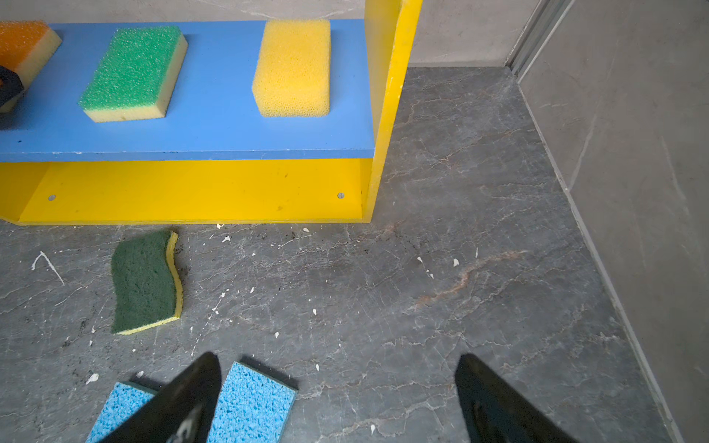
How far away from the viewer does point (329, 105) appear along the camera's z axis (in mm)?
250

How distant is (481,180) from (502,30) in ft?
0.991

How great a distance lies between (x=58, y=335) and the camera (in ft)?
0.914

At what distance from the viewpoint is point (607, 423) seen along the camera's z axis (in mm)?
279

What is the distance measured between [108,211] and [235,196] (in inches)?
6.97

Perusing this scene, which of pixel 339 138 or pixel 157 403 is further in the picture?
pixel 339 138

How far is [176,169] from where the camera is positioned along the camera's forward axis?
1.205ft

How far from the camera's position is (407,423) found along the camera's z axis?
26.6 cm

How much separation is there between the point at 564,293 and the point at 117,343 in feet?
1.813

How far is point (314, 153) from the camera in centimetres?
23.3

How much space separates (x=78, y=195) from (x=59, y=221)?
40 mm

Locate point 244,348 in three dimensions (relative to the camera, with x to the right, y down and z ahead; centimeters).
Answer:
(-13.0, 13.9, 28.5)

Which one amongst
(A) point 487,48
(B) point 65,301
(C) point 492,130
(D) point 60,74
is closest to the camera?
(D) point 60,74

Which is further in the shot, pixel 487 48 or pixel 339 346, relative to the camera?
pixel 487 48

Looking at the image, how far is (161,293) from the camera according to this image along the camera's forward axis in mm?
284

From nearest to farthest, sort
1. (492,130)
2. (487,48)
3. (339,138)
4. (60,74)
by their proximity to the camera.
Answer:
(339,138) → (60,74) → (492,130) → (487,48)

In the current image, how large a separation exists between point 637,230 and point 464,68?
0.374 meters

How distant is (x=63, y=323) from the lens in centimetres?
28.4

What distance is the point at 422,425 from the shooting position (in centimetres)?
26.6

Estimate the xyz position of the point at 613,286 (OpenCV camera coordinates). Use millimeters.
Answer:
(366, 86, 372)

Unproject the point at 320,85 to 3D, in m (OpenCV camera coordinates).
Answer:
(-0.032, -0.118, 0.230)

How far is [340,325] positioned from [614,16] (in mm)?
551

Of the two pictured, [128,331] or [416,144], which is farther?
[416,144]
